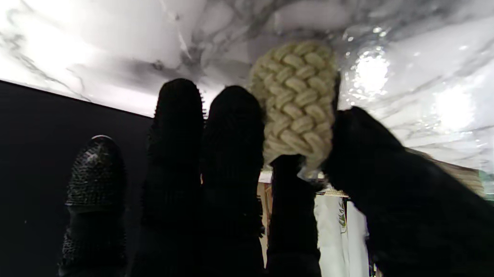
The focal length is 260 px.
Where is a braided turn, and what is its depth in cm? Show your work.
Position in the image: (293, 73)
Opposite edges: (287, 154), (295, 42)
Size in the image = sqrt((295 - 287)^2 + (154 - 42)^2) = 112 px
True size: about 3.3 cm
Depth = focal length * true size / size in the image = 260 * 3.3 / 112 = 7.7 cm
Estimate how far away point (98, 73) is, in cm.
11.4
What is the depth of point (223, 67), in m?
0.105
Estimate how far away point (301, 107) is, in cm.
7.2
